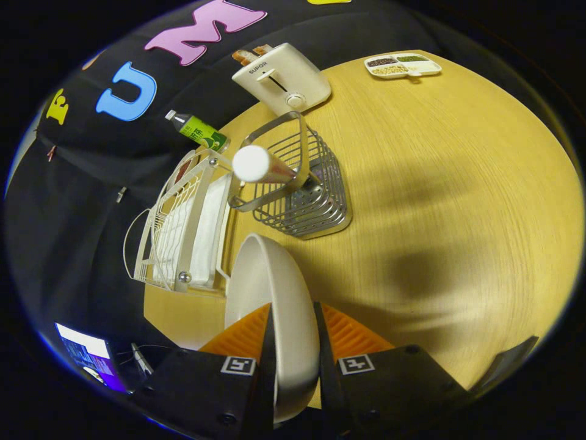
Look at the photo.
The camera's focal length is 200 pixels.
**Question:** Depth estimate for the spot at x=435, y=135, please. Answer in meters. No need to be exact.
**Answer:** The distance between the lens and the spot at x=435, y=135 is 0.16 m.

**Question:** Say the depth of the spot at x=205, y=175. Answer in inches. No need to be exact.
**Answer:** The z-distance from the camera to the spot at x=205, y=175 is 11 in.

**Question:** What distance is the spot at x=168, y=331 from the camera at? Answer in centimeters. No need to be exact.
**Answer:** The camera sees the spot at x=168, y=331 at a depth of 38 cm.

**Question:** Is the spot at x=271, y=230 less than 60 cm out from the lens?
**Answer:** yep

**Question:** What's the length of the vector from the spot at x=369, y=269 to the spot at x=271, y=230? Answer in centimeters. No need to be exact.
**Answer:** The 3D distance between the spot at x=369, y=269 and the spot at x=271, y=230 comes to 14 cm.

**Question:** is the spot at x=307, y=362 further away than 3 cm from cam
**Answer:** yep

